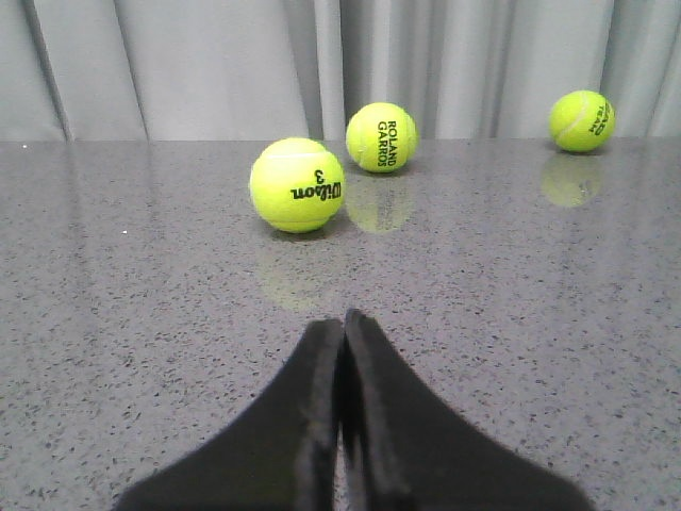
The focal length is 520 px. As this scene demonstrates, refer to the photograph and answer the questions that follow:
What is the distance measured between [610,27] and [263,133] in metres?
0.424

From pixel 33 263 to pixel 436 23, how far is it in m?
0.490

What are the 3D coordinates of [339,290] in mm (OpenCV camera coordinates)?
(-1, 34, 308)

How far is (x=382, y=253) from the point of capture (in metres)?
0.352

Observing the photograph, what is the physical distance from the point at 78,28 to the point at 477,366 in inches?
22.46

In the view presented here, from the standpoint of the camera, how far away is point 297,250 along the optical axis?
358 millimetres

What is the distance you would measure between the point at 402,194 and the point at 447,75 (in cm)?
23.5

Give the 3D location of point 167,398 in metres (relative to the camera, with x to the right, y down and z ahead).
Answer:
(-0.075, 0.072, 0.226)

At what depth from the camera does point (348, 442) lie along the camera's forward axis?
100 millimetres

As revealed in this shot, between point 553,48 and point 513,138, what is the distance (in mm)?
110

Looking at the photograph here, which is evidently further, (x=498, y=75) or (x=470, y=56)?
(x=498, y=75)

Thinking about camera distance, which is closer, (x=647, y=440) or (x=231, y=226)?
(x=647, y=440)

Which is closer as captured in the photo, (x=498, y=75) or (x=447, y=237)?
(x=447, y=237)

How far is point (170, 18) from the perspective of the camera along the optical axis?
588 millimetres

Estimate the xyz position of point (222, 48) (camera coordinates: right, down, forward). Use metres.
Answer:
(-0.136, -0.211, 0.603)

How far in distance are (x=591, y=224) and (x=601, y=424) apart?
0.219 m

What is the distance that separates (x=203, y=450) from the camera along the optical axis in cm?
6.7

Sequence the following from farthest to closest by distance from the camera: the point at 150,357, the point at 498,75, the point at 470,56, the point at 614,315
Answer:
the point at 498,75 → the point at 470,56 → the point at 614,315 → the point at 150,357

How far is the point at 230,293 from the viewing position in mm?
307

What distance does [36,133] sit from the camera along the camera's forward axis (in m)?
0.636

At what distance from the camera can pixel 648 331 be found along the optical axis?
26.8cm

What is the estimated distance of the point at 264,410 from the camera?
7.9cm

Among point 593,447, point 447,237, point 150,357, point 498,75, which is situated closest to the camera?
point 593,447
